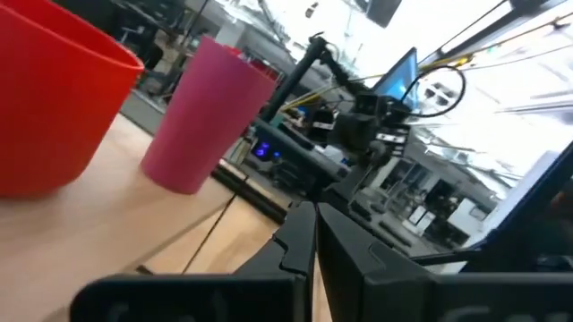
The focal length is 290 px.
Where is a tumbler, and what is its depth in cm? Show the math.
Location: (206, 114)
Edge pixels: (169, 101), (237, 138)
Size in pixels = √((237 - 169)² + (138 - 101)²) = 77 px
Actual size ≈ 6.8 cm
Distance = focal length · actual size / size in pixels = 290 · 6.8 / 77 = 25.6 cm
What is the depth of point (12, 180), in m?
0.16
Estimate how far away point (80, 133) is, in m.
0.17
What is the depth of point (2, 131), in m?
0.14
